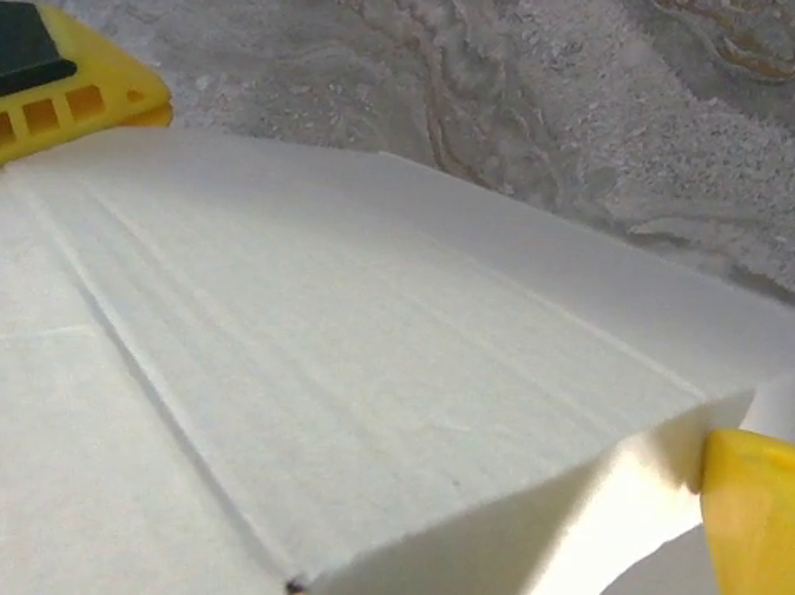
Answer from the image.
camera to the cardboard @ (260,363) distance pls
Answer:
Roughly 9.3 cm
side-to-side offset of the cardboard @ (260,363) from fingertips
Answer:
Left by 3.4 cm
